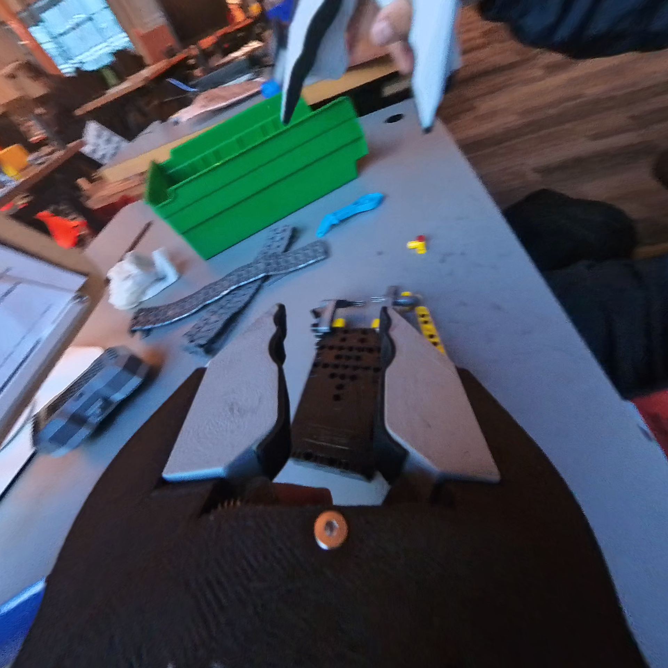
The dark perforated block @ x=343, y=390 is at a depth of 20 cm.
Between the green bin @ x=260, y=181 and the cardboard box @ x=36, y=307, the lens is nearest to the cardboard box.
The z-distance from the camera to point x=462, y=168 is 36 cm.
